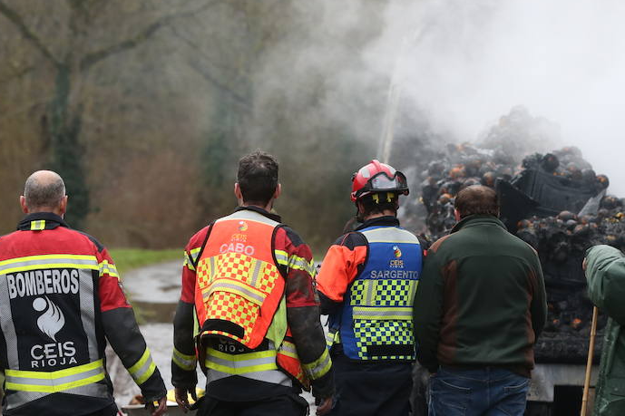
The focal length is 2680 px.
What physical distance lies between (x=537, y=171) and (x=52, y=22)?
172 feet

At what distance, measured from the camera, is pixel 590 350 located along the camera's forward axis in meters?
11.5

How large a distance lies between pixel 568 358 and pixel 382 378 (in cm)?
481

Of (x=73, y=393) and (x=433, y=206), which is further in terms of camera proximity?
(x=433, y=206)

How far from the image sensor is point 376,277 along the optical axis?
13556mm

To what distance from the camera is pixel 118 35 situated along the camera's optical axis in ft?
239

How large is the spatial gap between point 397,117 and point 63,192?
16526 millimetres

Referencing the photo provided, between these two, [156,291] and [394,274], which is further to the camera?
[156,291]

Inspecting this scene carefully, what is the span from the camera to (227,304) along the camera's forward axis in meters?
11.7

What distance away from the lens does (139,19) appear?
72.1m

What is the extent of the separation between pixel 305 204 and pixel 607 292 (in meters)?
59.4

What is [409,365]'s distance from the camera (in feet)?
44.6

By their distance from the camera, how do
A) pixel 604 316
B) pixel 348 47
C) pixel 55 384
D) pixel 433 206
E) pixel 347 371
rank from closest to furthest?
1. pixel 55 384
2. pixel 347 371
3. pixel 604 316
4. pixel 433 206
5. pixel 348 47

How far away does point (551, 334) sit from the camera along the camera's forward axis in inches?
721

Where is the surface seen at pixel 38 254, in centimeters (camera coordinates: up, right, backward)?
(-19, -115, -1127)

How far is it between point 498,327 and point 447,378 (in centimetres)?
39

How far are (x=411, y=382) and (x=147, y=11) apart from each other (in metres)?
58.1

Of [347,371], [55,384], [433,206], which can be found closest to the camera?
[55,384]

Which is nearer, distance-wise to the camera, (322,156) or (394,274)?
(394,274)

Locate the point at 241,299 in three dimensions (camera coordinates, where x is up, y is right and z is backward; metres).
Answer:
(-0.40, -0.31, -11.72)

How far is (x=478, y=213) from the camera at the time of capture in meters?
14.1

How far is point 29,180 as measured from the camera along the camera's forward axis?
11.6 meters

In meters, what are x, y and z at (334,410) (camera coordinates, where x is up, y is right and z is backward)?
(-1.02, 0.11, -13.42)
